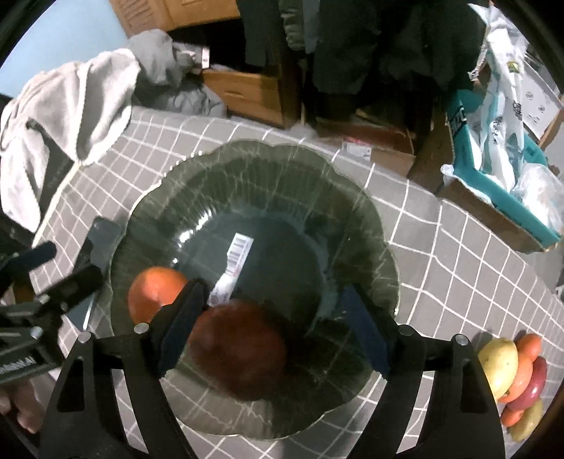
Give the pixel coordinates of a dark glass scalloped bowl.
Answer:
(268, 169)

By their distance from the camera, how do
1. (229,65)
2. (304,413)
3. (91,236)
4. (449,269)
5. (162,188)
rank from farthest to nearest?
(229,65) > (91,236) > (162,188) > (449,269) > (304,413)

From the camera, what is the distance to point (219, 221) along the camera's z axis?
8.58 inches

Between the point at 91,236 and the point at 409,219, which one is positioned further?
the point at 91,236

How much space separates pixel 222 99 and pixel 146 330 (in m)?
0.841

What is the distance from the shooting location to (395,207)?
0.587 feet

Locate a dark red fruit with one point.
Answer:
(243,346)

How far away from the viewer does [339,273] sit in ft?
0.563

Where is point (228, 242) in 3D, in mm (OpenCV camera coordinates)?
(-43, 13, 208)

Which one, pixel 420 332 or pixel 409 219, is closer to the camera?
pixel 420 332

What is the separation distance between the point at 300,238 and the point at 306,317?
0.230ft

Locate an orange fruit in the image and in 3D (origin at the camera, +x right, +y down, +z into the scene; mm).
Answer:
(155,288), at (-92, 47, 149)

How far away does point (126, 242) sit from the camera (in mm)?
191

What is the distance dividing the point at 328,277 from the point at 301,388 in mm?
98

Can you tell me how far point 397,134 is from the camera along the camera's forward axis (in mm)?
499

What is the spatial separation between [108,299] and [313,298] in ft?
0.804

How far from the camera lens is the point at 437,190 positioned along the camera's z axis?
0.312 m

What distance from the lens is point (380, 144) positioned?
541mm

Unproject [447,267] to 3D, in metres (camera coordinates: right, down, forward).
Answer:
(0.160, 0.035, 0.151)

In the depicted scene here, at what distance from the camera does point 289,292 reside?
7.15 inches
